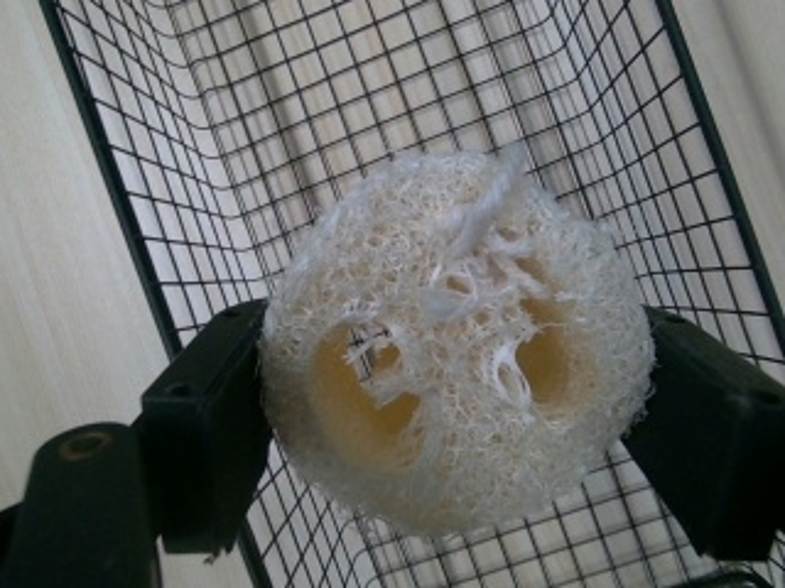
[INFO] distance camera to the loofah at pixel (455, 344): 7.2 centimeters
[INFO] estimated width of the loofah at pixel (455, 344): 5.3 centimeters
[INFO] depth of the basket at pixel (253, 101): 21.5 centimeters
